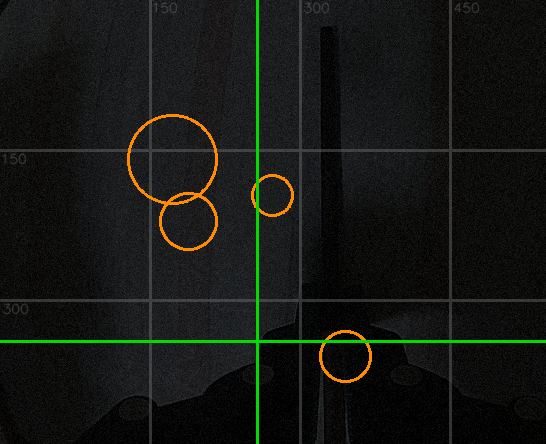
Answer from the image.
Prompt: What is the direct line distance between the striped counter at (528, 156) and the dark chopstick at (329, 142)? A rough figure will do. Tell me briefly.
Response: 7cm

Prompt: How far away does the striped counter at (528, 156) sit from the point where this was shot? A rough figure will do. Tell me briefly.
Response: Looks like 11cm.

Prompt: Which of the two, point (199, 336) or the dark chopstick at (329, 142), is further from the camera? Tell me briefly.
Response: I think point (199, 336).

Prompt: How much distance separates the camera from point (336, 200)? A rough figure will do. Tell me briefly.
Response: 13cm.

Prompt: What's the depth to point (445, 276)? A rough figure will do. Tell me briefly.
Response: It's roughly 13cm from the lens.

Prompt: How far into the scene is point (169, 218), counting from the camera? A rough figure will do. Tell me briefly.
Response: Point (169, 218) sits about 15cm away.

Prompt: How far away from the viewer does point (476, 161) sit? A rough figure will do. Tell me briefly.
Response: 12cm or so.

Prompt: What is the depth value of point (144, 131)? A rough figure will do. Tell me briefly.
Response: Somewhere near 15cm.

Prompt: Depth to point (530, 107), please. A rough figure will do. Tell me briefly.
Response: About 11cm from the camera.

